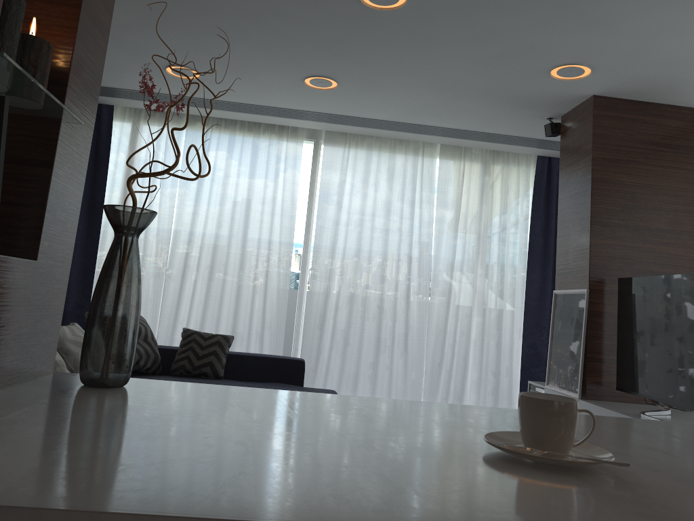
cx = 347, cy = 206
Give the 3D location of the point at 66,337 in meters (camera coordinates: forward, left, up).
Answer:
(3.32, 1.56, -0.72)

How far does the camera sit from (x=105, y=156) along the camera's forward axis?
5410mm

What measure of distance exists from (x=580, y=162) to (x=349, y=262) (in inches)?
88.3

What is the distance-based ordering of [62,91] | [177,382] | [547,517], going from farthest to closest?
1. [177,382]
2. [62,91]
3. [547,517]

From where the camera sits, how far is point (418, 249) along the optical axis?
5.57m

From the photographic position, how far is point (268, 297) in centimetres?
541

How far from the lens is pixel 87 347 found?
6189 mm

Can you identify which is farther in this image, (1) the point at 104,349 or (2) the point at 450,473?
(1) the point at 104,349

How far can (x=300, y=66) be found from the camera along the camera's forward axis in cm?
414

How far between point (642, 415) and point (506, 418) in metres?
2.56

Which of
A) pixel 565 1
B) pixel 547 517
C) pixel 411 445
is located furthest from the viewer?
pixel 565 1

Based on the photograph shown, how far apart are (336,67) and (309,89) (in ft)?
1.74

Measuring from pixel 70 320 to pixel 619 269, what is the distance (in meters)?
4.39

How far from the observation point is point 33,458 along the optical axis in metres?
0.64

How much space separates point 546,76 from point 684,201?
131 cm

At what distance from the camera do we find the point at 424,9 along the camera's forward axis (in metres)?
3.22

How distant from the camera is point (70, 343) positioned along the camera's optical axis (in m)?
3.32

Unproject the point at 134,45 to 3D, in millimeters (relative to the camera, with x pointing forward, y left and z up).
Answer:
(4049, 1437, 1094)

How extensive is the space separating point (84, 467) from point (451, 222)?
521cm

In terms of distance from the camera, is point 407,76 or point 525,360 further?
point 525,360

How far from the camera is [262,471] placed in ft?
2.20

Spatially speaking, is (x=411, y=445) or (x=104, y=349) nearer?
(x=411, y=445)

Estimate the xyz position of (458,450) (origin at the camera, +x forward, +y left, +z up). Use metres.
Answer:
(0.86, -0.16, -0.35)
